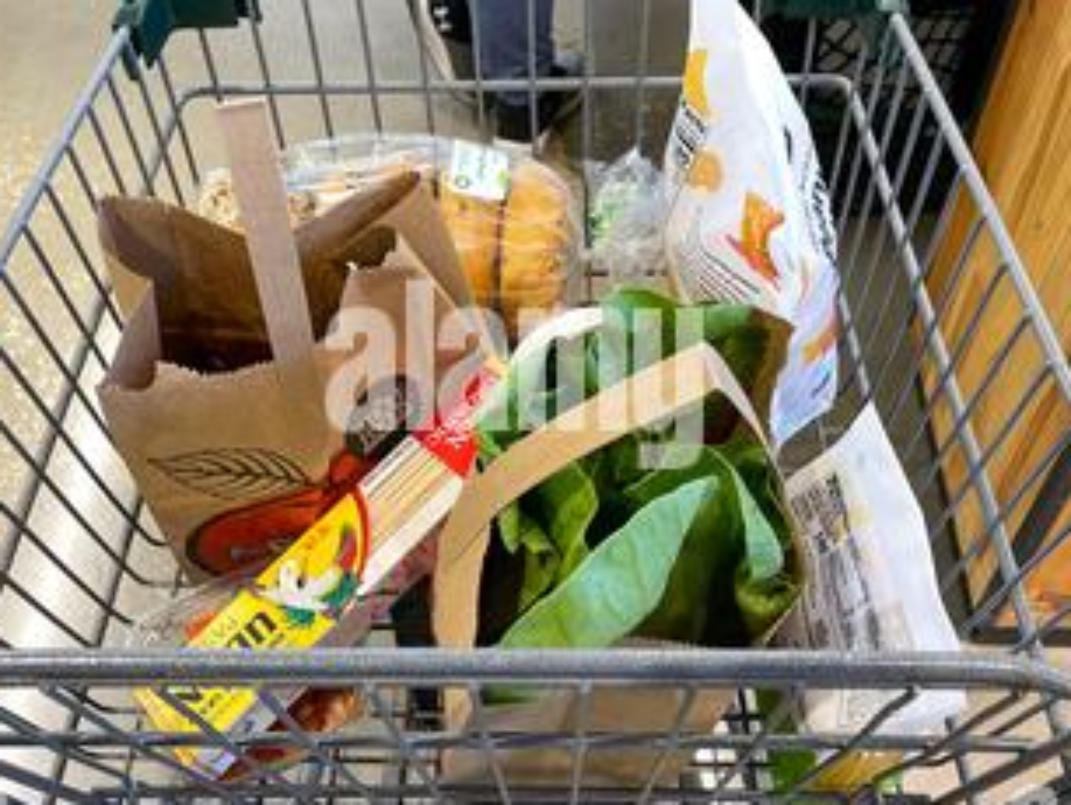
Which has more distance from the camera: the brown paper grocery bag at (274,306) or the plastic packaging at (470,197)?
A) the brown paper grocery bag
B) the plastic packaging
B
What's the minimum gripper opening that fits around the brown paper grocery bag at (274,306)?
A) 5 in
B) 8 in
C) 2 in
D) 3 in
B
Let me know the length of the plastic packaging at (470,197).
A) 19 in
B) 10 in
B
